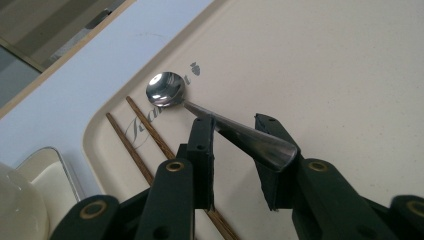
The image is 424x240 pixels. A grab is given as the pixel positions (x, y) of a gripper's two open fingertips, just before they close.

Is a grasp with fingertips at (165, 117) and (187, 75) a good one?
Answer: Yes

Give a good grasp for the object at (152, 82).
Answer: [[154, 129], [192, 65]]

